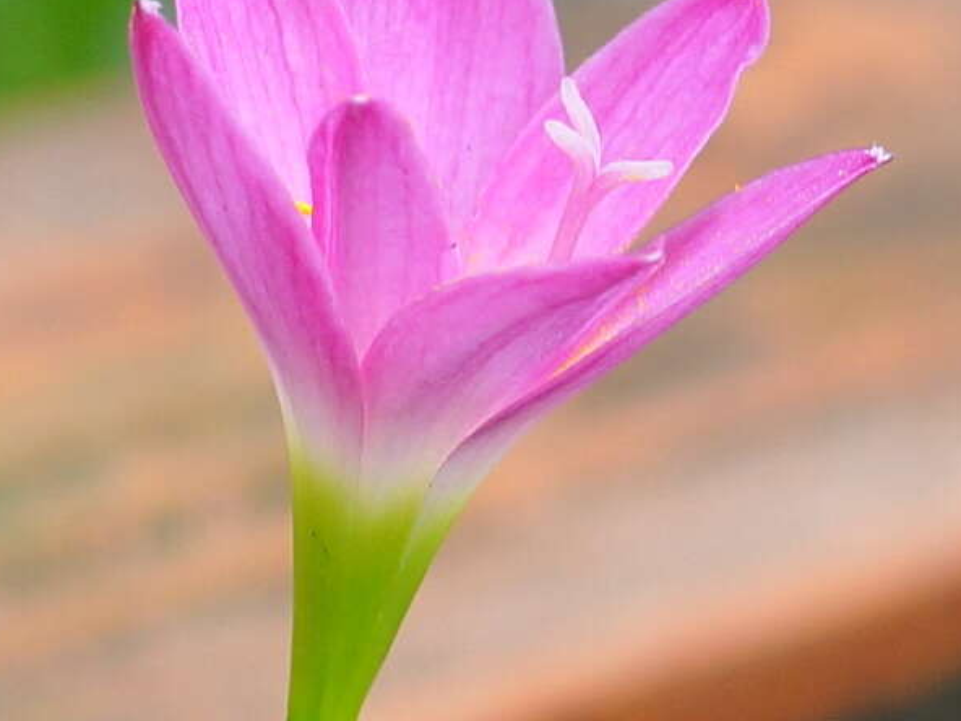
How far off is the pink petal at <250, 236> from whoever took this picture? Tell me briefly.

It's 41.5 centimeters away.

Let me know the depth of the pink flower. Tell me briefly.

Roughly 42.8 centimeters from the viewpoint.

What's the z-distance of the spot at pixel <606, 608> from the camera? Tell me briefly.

61.8 centimeters, roughly.

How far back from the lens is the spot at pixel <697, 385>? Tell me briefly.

Looks like 67.8 centimeters.

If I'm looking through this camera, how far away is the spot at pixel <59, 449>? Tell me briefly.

Its depth is about 65.9 centimeters.

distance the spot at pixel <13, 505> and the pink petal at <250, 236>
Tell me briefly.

Around 23.4 centimeters, point to point.

